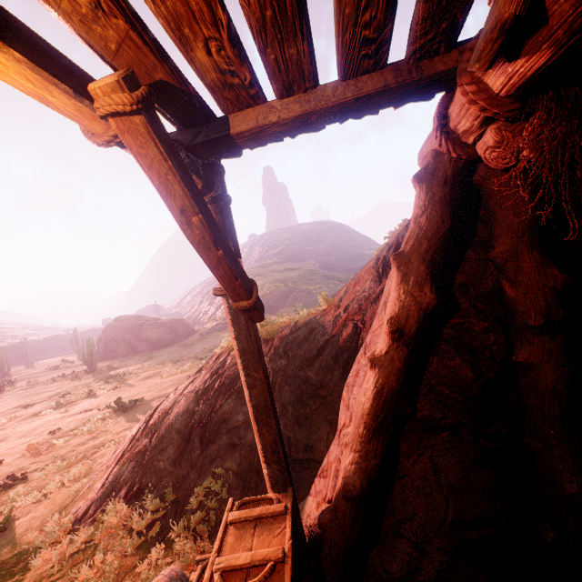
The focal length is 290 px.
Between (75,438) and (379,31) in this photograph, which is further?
(75,438)

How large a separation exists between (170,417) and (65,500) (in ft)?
9.79

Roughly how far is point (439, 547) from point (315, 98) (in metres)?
3.83

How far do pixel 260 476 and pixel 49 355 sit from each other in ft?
255

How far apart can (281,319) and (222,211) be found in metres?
4.23

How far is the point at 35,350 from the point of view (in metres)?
62.1

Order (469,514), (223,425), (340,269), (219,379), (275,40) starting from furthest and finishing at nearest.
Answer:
(340,269), (219,379), (223,425), (469,514), (275,40)

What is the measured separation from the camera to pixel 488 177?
2352 mm

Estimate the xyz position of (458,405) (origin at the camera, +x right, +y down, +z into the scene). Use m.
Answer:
(1.52, 1.03, 2.64)

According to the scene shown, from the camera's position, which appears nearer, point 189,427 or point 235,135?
point 235,135

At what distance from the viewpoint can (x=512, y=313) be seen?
2383 mm

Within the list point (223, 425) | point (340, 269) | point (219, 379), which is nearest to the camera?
point (223, 425)

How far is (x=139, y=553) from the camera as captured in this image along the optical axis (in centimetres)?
427

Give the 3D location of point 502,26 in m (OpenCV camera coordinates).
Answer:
(0.88, -1.10, 1.21)

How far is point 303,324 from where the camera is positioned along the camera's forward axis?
19.7 ft

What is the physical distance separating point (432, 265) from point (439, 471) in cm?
188

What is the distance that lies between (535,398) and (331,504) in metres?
2.07

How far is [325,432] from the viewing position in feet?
14.5

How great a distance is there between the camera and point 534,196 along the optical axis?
222 cm

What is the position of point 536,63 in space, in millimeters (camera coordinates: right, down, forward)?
(1176, -1089, 1391)

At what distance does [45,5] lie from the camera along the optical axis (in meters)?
1.27

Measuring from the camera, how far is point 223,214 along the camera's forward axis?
2816mm
